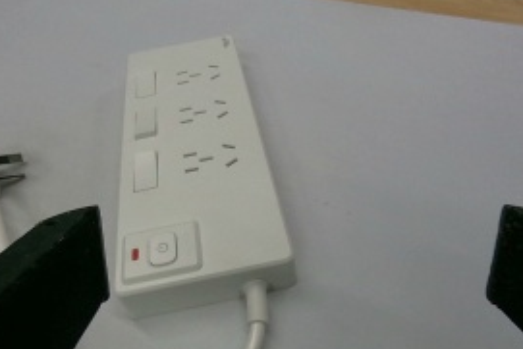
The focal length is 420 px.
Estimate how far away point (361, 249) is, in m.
0.221
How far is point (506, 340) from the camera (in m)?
0.184
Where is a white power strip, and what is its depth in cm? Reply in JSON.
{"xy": [203, 240], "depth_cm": 20.6}
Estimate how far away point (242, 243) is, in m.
0.202
